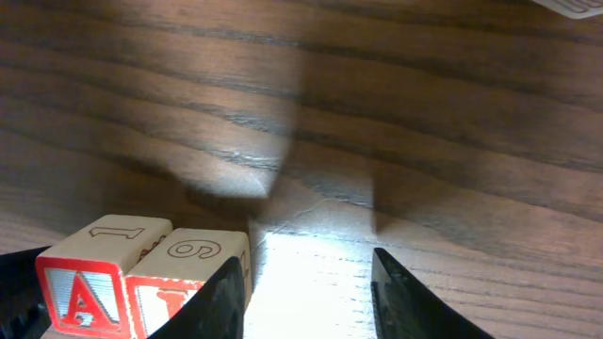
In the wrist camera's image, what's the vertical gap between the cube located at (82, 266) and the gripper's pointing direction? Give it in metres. up by 0.006
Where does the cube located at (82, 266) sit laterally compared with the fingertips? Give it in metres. left by 0.065
